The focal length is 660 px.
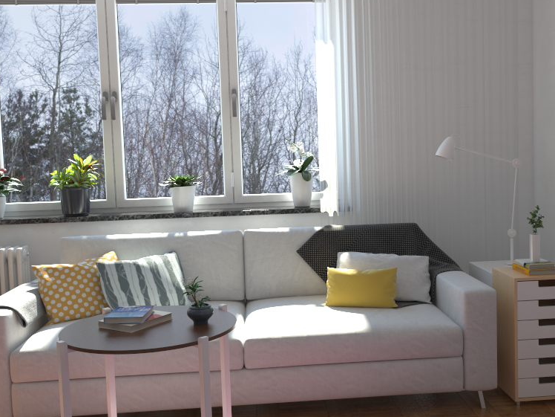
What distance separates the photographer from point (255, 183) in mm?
4404

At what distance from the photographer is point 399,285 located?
3.52m

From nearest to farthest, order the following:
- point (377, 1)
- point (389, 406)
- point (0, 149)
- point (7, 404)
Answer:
point (7, 404)
point (389, 406)
point (377, 1)
point (0, 149)

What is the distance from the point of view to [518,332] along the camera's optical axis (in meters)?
3.14

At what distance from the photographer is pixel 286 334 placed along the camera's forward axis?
309 centimetres

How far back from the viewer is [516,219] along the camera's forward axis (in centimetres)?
414

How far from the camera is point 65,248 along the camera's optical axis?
3.81 metres

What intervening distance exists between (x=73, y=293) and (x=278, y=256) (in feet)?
3.68

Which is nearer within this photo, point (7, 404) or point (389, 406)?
point (7, 404)

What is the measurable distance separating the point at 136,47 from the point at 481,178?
2.37 metres

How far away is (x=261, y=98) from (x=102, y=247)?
1.41m

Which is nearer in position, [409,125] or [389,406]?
[389,406]

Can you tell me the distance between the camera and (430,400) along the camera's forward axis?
10.9 feet

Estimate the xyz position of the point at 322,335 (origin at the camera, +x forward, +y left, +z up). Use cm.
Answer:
(309, -21, -60)

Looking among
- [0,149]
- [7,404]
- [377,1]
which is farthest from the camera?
[0,149]

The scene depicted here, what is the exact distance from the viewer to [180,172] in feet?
14.4

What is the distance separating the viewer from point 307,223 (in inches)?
165

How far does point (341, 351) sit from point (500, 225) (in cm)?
165

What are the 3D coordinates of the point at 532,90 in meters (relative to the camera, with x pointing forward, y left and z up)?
(4.16, -1.65, 0.76)

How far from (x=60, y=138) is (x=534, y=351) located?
10.3ft

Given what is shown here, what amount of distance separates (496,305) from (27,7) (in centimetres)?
338

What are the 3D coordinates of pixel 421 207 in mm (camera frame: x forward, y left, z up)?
(4131, -912, 9)
